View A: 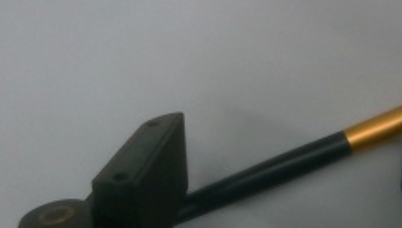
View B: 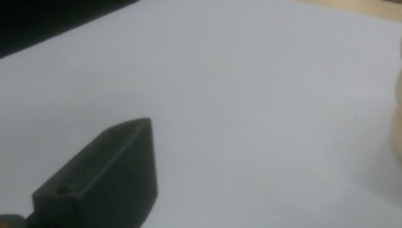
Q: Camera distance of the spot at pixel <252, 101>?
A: 34.0 centimetres
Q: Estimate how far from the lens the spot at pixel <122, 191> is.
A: 8.2 centimetres
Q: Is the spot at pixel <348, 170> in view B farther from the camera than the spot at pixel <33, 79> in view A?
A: yes
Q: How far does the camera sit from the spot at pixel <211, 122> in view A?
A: 12.1 centimetres
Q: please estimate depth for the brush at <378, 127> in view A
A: 10.1 centimetres
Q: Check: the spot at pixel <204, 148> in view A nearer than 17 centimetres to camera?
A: yes
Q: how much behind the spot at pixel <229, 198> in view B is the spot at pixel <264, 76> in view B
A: 11.1 centimetres
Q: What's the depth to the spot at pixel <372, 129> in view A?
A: 10.1 centimetres
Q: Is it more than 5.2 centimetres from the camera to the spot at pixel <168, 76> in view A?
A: yes
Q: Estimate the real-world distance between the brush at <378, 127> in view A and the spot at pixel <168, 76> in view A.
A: 6.9 centimetres
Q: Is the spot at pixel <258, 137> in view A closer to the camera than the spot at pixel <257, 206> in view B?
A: yes
